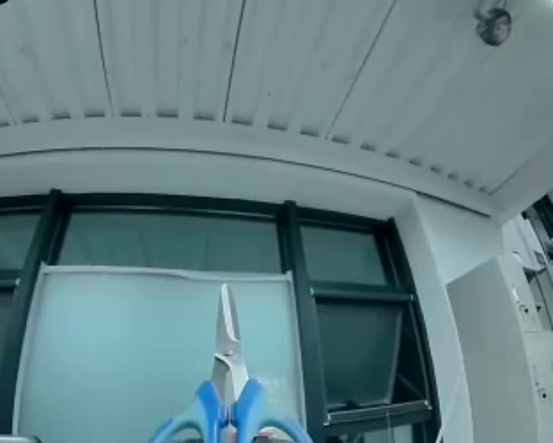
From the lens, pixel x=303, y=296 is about 157 centimetres away.
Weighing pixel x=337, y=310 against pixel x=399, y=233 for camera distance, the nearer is pixel x=337, y=310.
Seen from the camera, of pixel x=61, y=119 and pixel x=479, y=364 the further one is pixel x=61, y=119.
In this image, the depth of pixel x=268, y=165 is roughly 182 centimetres.
